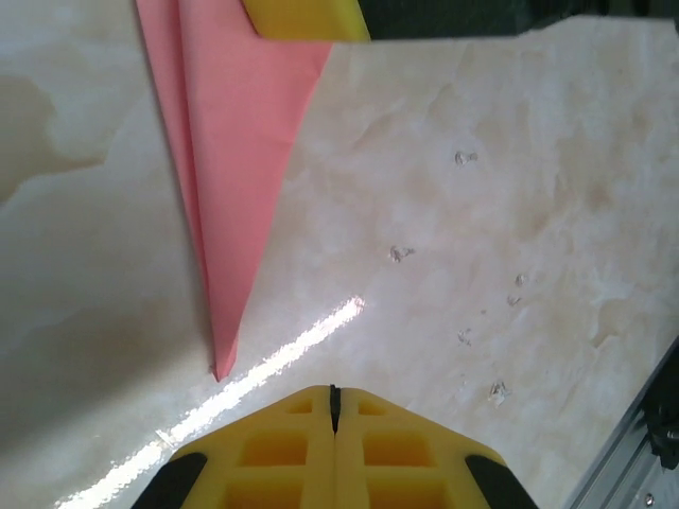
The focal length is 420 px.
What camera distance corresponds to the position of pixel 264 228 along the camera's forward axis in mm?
131

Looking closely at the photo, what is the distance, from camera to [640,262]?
0.279 metres

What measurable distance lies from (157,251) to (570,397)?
9.48 inches

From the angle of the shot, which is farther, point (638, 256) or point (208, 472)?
point (638, 256)

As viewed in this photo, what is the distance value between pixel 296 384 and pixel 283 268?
0.040 metres

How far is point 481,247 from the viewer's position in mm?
189

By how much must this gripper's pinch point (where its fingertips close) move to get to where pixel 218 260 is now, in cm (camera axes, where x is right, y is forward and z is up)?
(-3.5, 3.0, 3.4)

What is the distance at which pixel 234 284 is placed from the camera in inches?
5.01

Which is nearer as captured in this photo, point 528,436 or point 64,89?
point 64,89

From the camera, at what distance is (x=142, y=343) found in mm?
115

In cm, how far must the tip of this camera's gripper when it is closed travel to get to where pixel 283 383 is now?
5.0

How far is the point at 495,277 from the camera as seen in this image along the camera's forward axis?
0.645 feet

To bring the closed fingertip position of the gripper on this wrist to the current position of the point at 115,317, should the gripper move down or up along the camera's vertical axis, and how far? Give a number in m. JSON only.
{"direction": "up", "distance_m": 0.018}

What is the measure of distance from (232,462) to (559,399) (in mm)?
231

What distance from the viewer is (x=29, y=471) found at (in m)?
0.103

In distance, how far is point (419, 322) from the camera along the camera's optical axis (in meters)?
0.172

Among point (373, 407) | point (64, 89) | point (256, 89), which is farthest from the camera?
point (256, 89)

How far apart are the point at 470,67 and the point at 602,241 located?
144mm

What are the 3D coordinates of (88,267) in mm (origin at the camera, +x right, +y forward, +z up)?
(-63, 107, -2)

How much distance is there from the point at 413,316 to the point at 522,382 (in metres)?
0.089

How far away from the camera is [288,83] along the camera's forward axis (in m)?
0.130

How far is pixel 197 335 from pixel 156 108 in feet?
0.213

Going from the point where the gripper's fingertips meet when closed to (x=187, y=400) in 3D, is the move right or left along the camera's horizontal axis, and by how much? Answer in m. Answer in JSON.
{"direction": "left", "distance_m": 0.044}

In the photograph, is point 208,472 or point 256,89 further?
point 256,89

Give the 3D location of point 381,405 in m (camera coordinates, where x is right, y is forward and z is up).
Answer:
(0.010, 0.081, -0.029)

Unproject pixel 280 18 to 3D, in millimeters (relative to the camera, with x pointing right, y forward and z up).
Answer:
(-13, 105, 61)

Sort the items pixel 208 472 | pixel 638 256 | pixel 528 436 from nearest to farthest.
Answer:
1. pixel 208 472
2. pixel 528 436
3. pixel 638 256
